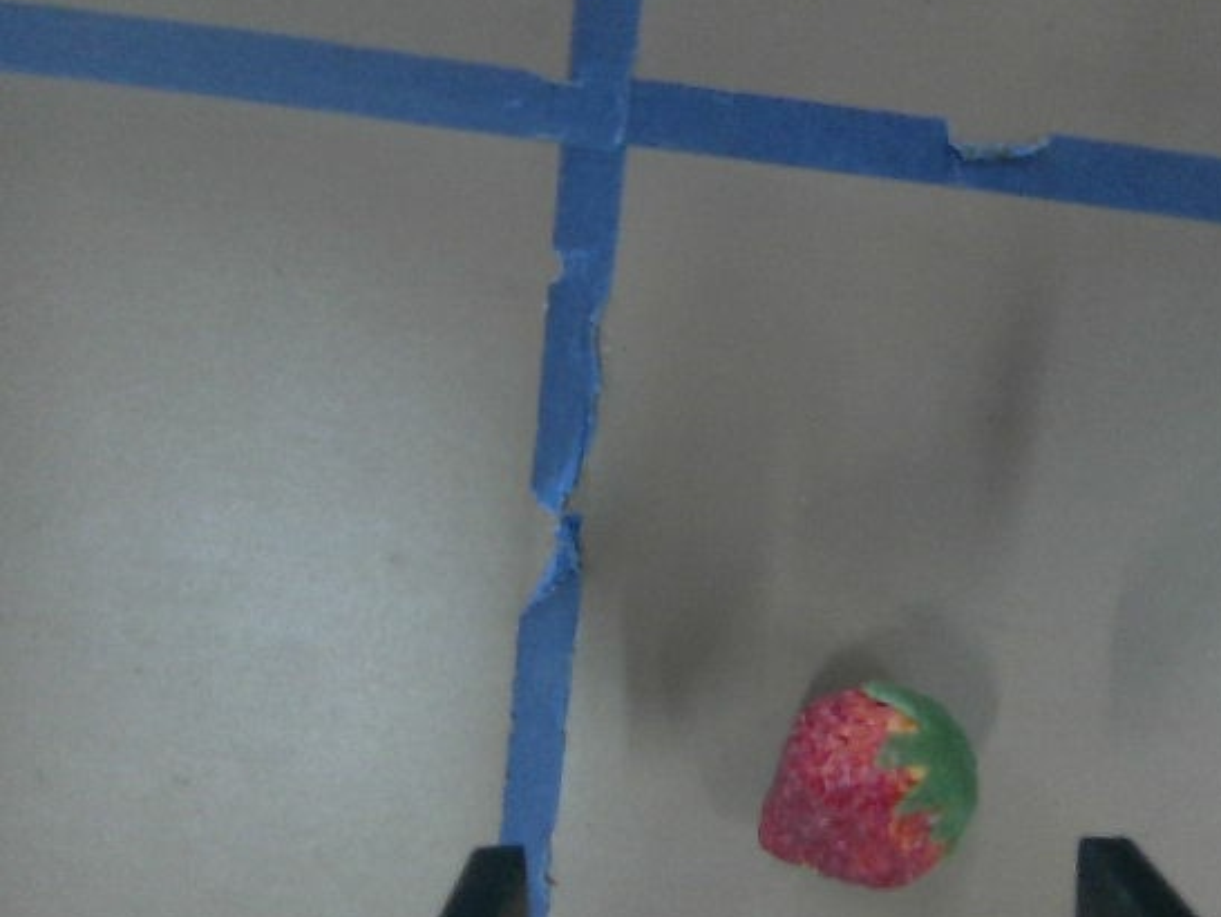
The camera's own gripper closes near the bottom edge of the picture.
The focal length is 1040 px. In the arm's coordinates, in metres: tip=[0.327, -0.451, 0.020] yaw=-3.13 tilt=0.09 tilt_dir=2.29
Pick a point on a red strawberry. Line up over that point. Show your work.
Red strawberry: at (873, 797)
Where the gripper would land: (792, 856)
Error right in the picture ≈ 0.011 m
Error up in the picture ≈ 0.014 m
Picture right, in the arm's axes = (cos(yaw), sin(yaw)) = (cos(-3.13), sin(-3.13)) = (-1.000, -0.012)
Picture up, in the arm's axes = (-sin(yaw), cos(yaw)) = (0.012, -1.000)
Move = error right × picture right + error up × picture up = 0.011 × (-1.000, -0.012) + 0.014 × (0.012, -1.000) = (-0.011, -0.014) m
New position = tip + move = (0.327, -0.451) + (-0.011, -0.014) = (0.316, -0.465) m
Distance to move = √((-0.011)² + (-0.014)²) = 0.018 m
Lined up to begin with (within 0.02 m)? 0.018 < 0.02, so yes
